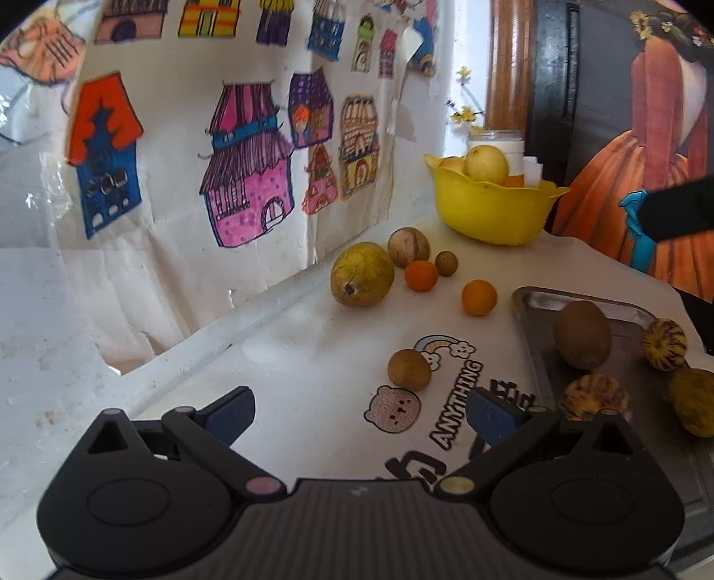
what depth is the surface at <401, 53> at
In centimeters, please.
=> about 30.4 centimeters
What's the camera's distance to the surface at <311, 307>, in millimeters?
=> about 295 millimeters
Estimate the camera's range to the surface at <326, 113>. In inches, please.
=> about 9.6 inches
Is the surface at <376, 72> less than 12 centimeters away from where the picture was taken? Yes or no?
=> no
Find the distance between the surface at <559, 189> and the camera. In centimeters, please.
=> about 40.3 centimeters
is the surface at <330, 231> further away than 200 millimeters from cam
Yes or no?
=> yes
